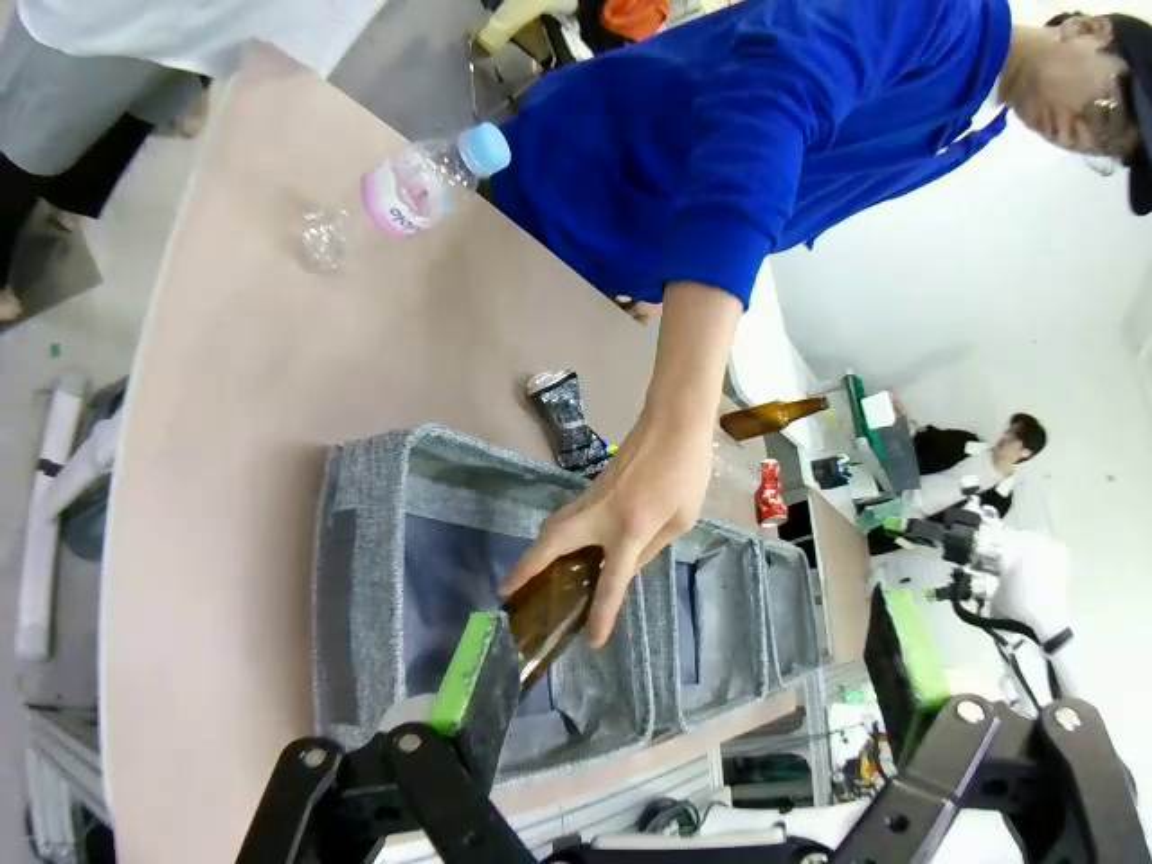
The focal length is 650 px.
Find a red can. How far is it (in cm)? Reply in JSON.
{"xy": [769, 495], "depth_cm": 118.5}
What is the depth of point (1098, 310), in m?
2.748
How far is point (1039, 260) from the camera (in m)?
2.688
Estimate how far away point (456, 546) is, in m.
0.494
